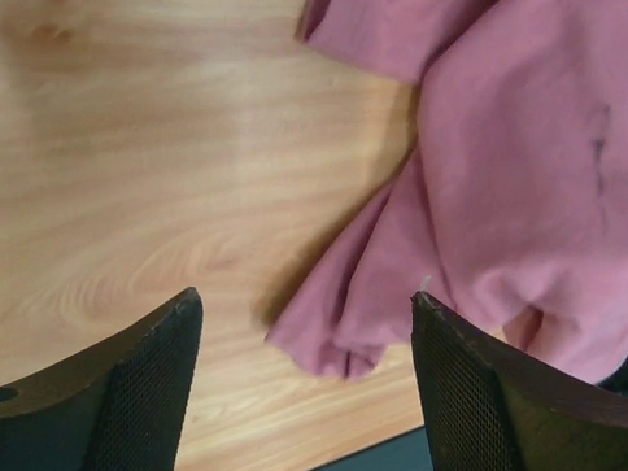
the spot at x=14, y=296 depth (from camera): 0.187 m
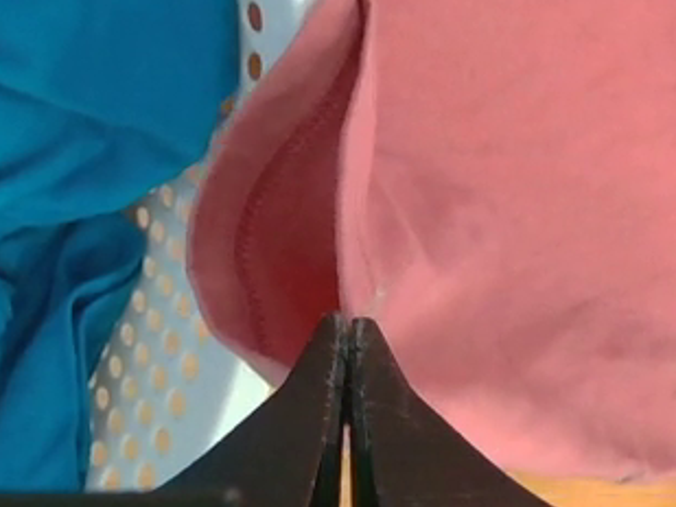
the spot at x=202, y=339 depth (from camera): 0.223 m
